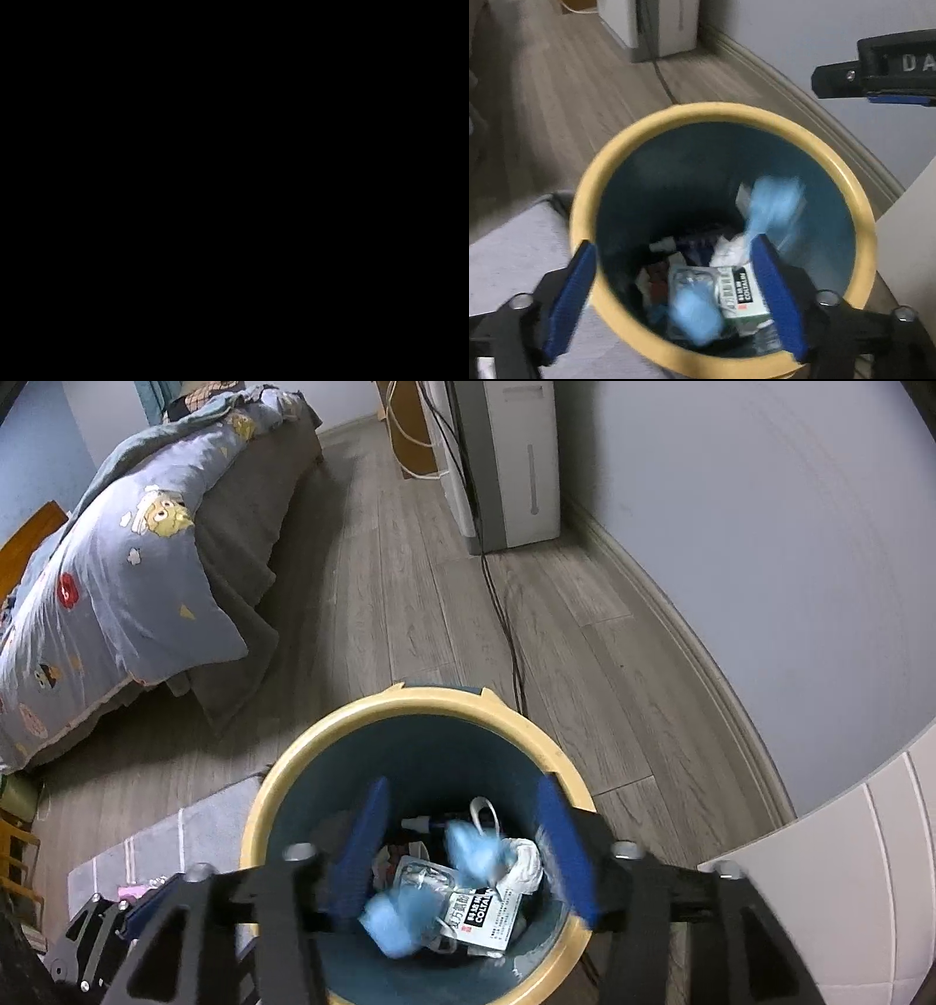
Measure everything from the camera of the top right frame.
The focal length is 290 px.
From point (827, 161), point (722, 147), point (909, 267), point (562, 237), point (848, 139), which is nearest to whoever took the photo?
point (562, 237)

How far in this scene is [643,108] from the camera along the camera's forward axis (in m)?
0.696

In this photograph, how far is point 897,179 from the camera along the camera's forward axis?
528 mm

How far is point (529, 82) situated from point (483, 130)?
303mm

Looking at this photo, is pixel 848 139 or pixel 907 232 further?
pixel 848 139

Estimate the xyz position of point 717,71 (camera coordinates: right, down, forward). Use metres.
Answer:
(0.049, -0.362, 0.833)

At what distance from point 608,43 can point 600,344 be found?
3.268 ft

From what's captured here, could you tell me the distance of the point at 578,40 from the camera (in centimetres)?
90.6

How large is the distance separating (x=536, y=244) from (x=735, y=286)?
0.825 ft

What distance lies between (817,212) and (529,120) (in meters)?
0.695

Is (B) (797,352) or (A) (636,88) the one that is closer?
(B) (797,352)

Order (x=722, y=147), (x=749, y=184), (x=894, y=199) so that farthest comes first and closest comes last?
1. (x=894, y=199)
2. (x=749, y=184)
3. (x=722, y=147)

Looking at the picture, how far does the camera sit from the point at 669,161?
0.314m

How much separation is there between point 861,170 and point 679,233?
17.89 inches

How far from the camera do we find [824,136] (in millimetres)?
663

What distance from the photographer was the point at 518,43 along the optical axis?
89.9 centimetres

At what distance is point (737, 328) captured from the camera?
13.65 inches

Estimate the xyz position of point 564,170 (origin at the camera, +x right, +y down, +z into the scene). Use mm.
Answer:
(-291, -37, 559)

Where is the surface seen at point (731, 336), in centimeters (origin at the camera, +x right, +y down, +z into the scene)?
(4.2, 19.9, 35.2)

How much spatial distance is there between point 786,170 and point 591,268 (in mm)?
268

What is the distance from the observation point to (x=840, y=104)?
0.593 m

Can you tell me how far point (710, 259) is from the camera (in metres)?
0.412

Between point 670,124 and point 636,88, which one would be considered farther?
point 636,88
